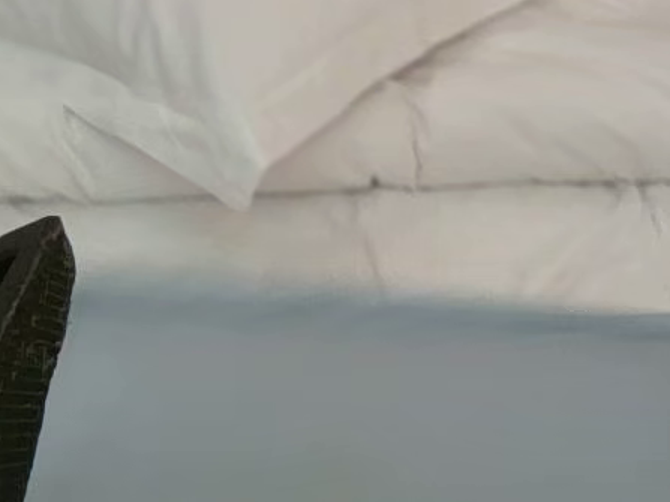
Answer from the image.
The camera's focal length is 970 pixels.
Point (544, 283) is how far from the camera? Round it. Depth: 79 centimetres.
How far back from the lens is point (93, 83)? Round it. Depth: 85 centimetres.
Tell me the distance from the camera to point (456, 99). Round it. The camera is 88 centimetres from point (456, 99).
Looking at this photo, what's the depth of point (248, 65)? Round it. 76 centimetres from the camera.
